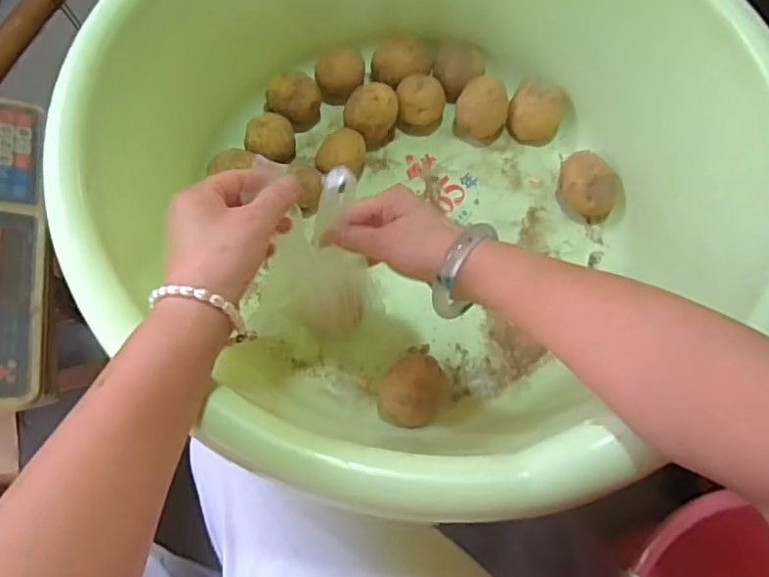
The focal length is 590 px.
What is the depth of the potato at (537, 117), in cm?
67.0
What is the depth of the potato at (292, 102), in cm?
68.7
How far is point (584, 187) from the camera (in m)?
0.614
